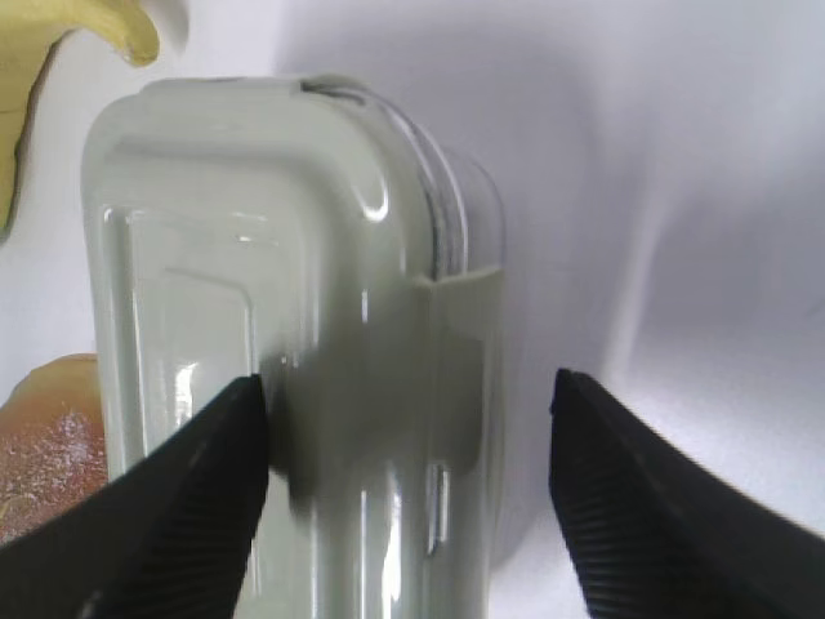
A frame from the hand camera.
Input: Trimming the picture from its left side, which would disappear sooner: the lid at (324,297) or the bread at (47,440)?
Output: the bread
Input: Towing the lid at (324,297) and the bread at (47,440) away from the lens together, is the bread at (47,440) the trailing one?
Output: no
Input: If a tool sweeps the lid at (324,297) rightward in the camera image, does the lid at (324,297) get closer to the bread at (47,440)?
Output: no
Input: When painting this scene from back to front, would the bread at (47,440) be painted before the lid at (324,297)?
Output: yes
